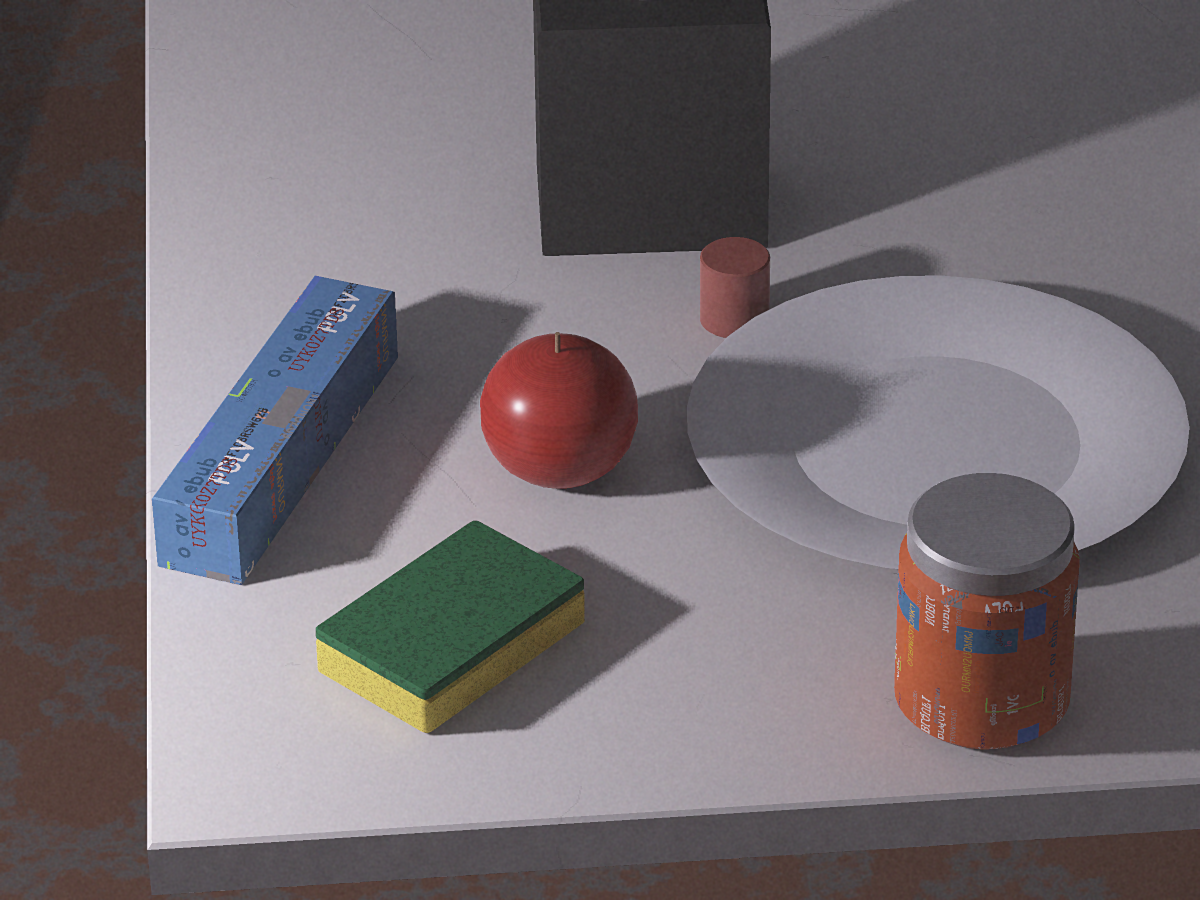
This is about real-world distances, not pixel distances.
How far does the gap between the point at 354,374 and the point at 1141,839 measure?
3.482ft

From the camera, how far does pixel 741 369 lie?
217.5 cm

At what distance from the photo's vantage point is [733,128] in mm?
2237

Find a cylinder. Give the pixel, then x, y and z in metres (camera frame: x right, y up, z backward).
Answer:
(733,284), at (0.065, 0.081, -2.199)

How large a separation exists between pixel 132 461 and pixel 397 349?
1.227 metres

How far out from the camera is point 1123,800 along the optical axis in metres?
1.953

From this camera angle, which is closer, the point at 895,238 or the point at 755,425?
the point at 755,425

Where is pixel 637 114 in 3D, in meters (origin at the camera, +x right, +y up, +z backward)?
(0.019, 0.166, -2.229)

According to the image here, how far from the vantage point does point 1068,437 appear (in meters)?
2.145

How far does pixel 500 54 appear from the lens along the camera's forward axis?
7.993ft

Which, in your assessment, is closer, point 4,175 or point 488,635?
point 488,635

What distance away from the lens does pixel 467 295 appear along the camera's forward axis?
225.3 cm

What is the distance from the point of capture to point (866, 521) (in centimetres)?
208.9

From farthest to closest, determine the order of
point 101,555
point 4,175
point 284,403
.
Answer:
point 4,175, point 101,555, point 284,403

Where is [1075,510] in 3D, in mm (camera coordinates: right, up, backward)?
(221, -28, -2088)

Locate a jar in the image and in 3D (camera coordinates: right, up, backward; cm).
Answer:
[986, 611], at (16.5, -6.9, -191.5)

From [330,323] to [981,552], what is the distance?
0.397m

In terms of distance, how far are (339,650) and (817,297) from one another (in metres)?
0.357

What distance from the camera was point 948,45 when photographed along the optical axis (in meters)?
2.439
